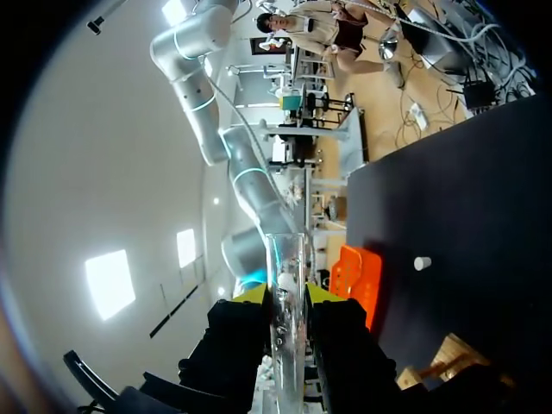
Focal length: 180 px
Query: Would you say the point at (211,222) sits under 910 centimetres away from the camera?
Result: yes
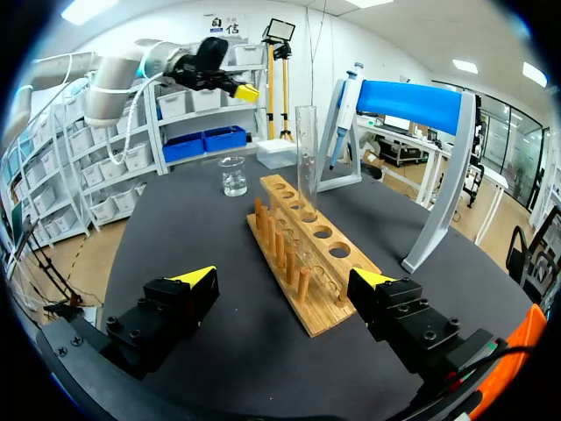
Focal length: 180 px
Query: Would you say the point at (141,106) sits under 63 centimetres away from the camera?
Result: no
